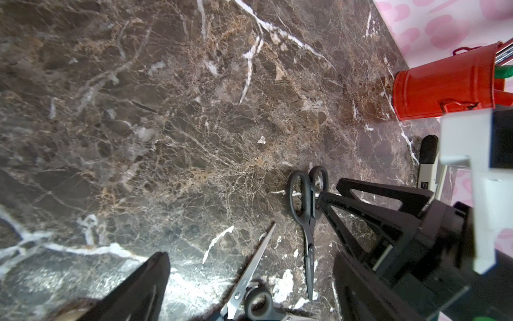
### The red pen cup at [444, 86]: how far in front of the fingers, along the direction the hand points? (Unit: cm) Round it.
Approximately 24 centimetres.

### Tell me whether the red pen cup at [444, 86] is left or right of the end effector.
It's right for the red pen cup at [444, 86].

